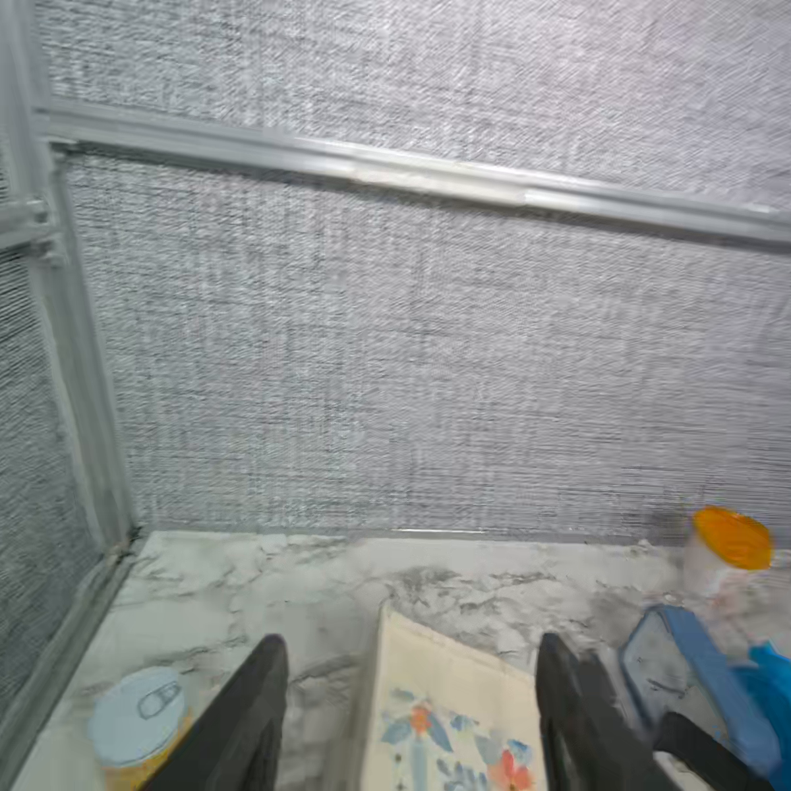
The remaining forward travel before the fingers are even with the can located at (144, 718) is 15.6cm.
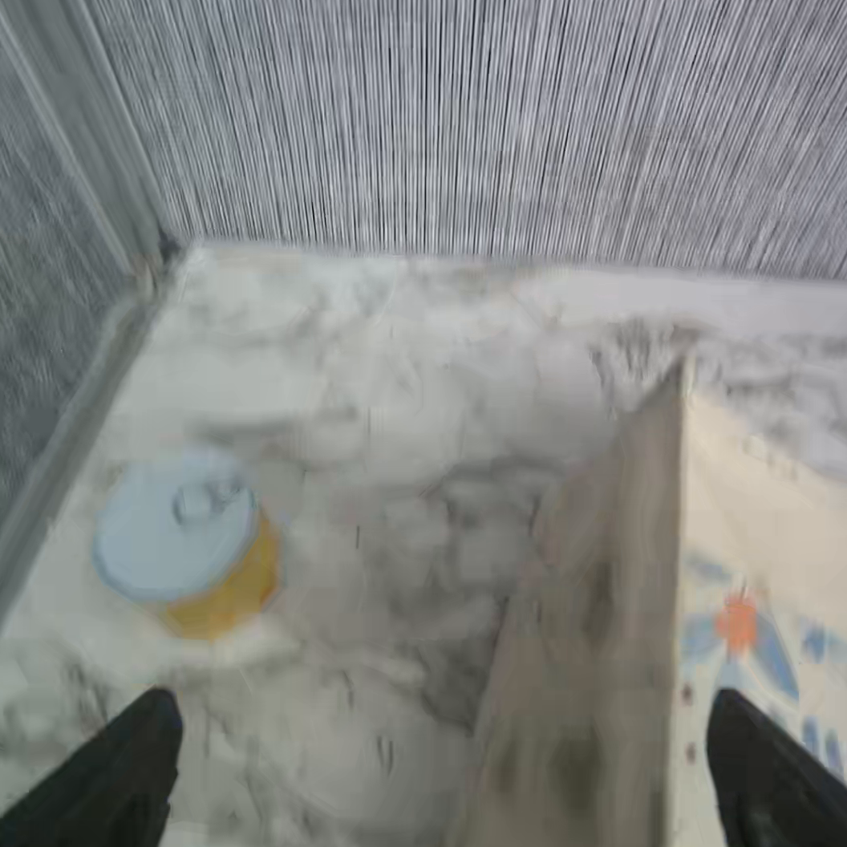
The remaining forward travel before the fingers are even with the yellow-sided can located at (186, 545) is 12.7cm.
